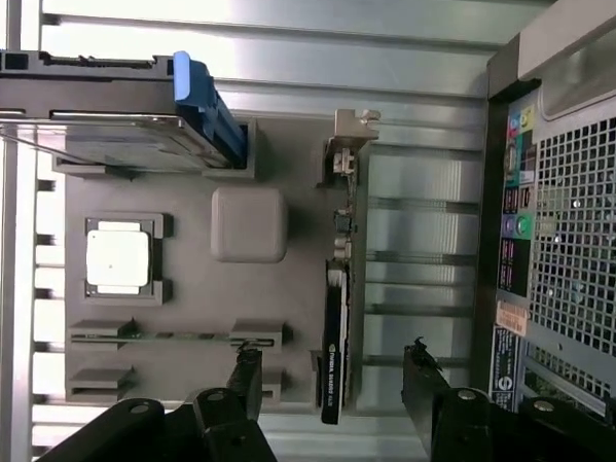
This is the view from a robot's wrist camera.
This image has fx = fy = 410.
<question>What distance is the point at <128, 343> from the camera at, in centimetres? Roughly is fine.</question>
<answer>29 centimetres</answer>
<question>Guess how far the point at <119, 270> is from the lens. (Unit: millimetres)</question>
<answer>278 millimetres</answer>
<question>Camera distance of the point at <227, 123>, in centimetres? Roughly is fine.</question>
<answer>21 centimetres</answer>
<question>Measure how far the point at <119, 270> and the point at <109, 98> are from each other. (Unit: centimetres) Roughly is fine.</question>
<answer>16 centimetres</answer>
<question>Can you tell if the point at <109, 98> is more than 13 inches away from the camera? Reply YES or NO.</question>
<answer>NO</answer>
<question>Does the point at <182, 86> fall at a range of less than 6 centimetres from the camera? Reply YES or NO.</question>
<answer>NO</answer>
